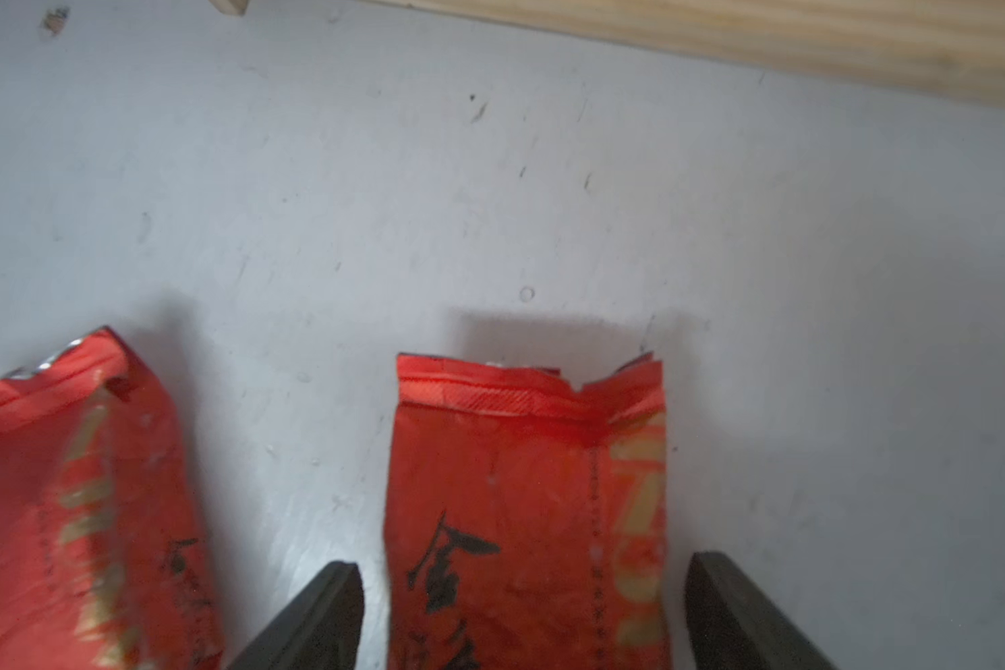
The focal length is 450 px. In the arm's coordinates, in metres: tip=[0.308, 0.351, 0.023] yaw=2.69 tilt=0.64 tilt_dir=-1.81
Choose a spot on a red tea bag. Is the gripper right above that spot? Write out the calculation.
Red tea bag: at (527, 465)
Going straight down, the gripper lands at: (490, 568)
Offset right in the image ≈ 0.008 m
Offset up in the image ≈ 0.022 m
Image right, in the arm's axes = (cos(yaw), sin(yaw)) = (cos(2.69), sin(2.69)) = (-0.900, 0.436)
Image up, in the arm's axes = (-sin(yaw), cos(yaw)) = (-0.436, -0.900)
Move = offset right × image right + offset up × image up = 0.008 × (-0.900, 0.436) + 0.022 × (-0.436, -0.900) = (-0.017, -0.016) m
Target = tip + move = (0.308, 0.351) + (-0.017, -0.016) = (0.291, 0.335) m
Length of the move = √((-0.017)² + (-0.016)²) = 0.023 m
Lined up (within 0.02 m)? 0.023 ≥ 0.02, so no
